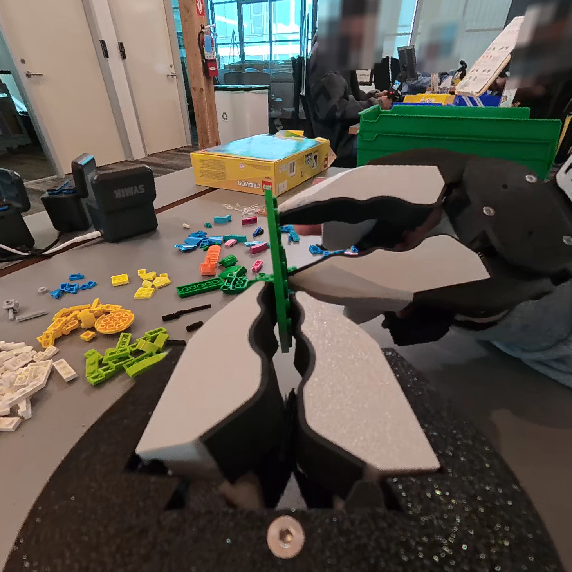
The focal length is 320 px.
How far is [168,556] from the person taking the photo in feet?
0.14

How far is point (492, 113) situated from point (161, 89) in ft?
16.29

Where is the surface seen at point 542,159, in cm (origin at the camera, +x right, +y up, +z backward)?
(37.5, 17.7, -49.0)

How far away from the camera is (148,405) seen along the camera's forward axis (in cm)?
7.2

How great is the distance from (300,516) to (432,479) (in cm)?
2.8

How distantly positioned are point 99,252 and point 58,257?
0.152ft

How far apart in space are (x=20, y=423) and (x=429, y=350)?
298 mm

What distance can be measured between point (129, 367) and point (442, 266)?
0.21 meters

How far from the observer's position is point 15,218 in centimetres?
38.9

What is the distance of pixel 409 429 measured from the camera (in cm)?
6.8

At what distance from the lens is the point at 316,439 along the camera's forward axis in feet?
0.21

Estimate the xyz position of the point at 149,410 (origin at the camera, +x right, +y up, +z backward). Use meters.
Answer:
(-0.032, -0.030, -0.071)

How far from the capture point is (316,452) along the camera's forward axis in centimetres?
6.6

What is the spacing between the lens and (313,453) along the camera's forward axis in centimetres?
6.7

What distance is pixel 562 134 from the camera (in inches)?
105.44

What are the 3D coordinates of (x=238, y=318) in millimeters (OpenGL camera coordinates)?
(-16, -12, -105)

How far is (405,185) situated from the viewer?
0.17 meters
